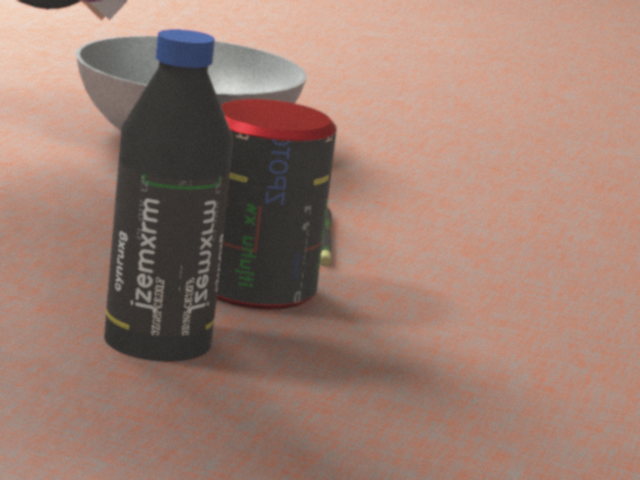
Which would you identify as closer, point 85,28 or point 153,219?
point 153,219

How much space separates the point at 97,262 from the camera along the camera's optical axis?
1.080m

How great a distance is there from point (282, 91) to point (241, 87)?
122mm

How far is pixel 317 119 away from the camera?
1.033m

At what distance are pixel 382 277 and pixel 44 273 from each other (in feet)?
0.699

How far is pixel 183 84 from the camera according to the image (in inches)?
35.95

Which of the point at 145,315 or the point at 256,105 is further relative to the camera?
the point at 256,105

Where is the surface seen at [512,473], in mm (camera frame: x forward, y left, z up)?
(867, -95, -115)

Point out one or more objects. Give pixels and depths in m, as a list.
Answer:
- bottle (170,208): 0.919 m
- can (275,203): 1.012 m

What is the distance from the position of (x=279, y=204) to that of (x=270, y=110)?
6.2 cm

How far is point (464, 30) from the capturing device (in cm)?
187.9

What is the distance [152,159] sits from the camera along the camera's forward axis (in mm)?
912

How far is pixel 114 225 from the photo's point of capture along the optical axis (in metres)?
0.944

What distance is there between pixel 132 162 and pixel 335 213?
327 mm

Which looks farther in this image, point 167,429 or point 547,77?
point 547,77

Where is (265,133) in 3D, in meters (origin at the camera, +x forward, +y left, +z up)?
(1.000, 0.031, 0.060)

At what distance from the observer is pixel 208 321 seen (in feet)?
3.143

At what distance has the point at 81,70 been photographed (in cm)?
130.6
